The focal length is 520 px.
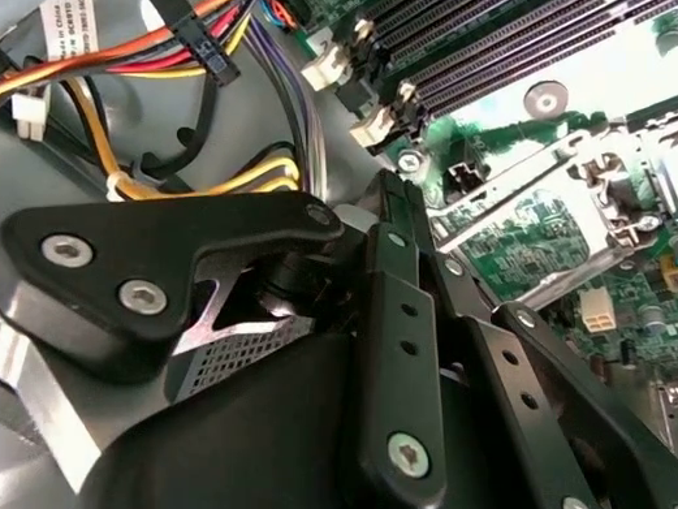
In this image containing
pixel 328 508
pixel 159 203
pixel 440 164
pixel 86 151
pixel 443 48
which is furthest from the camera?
pixel 86 151

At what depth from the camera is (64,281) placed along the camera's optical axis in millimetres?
70

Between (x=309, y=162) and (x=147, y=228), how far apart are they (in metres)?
0.07

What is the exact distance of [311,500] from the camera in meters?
0.06

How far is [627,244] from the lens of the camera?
0.536ft

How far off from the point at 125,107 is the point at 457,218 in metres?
0.12

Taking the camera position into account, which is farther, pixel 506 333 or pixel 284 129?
pixel 284 129

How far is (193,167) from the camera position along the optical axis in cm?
19.9

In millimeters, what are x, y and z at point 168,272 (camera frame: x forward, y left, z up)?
(81, 27, -3)

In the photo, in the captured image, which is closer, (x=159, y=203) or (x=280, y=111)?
(x=159, y=203)

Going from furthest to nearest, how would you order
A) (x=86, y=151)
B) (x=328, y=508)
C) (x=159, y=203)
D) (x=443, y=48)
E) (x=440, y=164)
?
(x=86, y=151) → (x=440, y=164) → (x=443, y=48) → (x=159, y=203) → (x=328, y=508)

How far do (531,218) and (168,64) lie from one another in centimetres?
12.1

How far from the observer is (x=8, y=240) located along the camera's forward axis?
0.07 m

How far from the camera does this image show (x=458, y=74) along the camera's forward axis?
0.432 ft

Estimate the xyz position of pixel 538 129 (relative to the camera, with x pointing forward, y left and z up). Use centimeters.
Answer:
(14.5, -5.7, 3.6)

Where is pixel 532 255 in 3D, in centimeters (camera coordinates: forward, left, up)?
(18.4, -7.0, 0.0)

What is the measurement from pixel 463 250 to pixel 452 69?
0.08 m

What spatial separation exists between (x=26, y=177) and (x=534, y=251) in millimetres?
181

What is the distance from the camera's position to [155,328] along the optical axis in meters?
0.07

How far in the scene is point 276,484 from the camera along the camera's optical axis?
6.1 centimetres

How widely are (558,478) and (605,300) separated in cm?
13.1

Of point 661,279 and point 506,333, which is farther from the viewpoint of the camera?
point 661,279

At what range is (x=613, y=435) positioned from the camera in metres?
0.10
